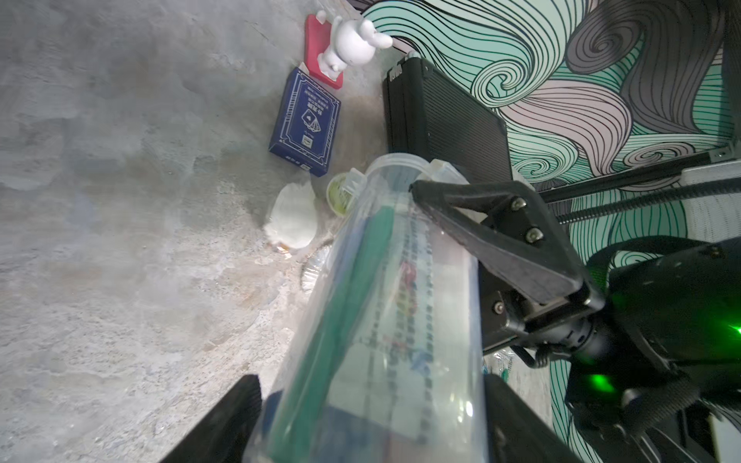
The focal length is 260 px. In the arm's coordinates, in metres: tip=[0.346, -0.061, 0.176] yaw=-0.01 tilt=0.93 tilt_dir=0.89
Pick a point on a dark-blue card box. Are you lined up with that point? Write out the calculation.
Dark-blue card box: pixel (307, 120)
Going straight down, the gripper lands at: (238, 333)
Gap right in the image ≈ 0.042 m
Gap up in the image ≈ 0.197 m
Image right, in the arm's axes = (cos(yaw), sin(yaw)) = (cos(-0.01), sin(-0.01)) = (1.000, -0.010)
Image up, in the arm's axes = (-sin(yaw), cos(yaw)) = (0.010, 1.000)
Move = gap right · image right + gap up · image up = 0.042 · (1.000, -0.010) + 0.197 · (0.010, 1.000) = (0.044, 0.197) m
New position = tip + move = (0.346, -0.061) + (0.044, 0.197) = (0.390, 0.136) m
Distance to move = √(0.044² + 0.197²) = 0.202 m
Lined up (within 0.02 m)? 0.202 ≥ 0.02, so no
